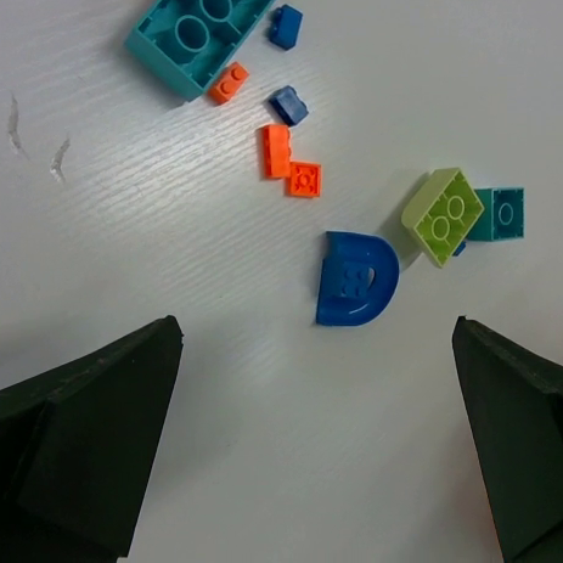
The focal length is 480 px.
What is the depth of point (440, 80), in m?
0.277
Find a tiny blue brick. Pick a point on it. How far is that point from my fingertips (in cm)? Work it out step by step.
Where the fingertips would meet: at (314, 331), depth ≈ 14.9 cm
Tiny blue brick: at (285, 101), depth ≈ 21.8 cm
Ahead = object depth − fingertip depth = 21.8 − 14.9 = 6.9 cm
Right of the fingertips ≈ -1.7 cm
Down from the fingertips ≈ -9.7 cm
Straight-line distance = √(ahead² + right² + down²) = √(6.9² + (-1.7)² + (-9.7)²) = 12.0 cm
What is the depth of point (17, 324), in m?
0.173
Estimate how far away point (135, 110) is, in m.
0.189
